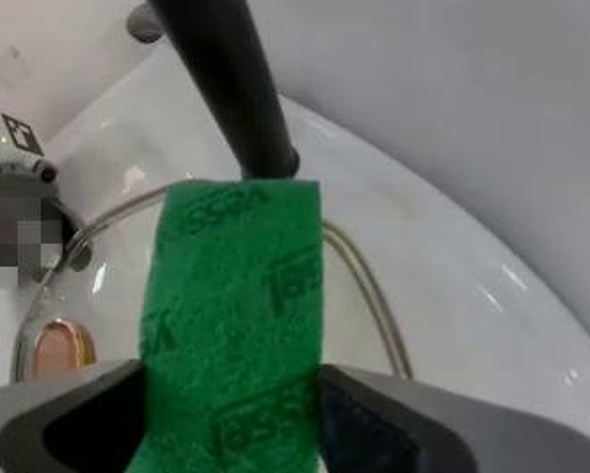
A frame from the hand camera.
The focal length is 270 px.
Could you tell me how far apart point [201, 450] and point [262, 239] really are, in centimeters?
Estimated: 7.5 centimeters.
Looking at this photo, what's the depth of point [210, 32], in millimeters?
Roughly 93 millimeters.
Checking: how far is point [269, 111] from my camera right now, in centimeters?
14.5 centimeters from the camera.
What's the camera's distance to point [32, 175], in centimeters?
Around 18.8 centimeters.
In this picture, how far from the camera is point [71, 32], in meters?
Maybe 0.264 meters.
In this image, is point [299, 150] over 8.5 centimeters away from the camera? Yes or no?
yes
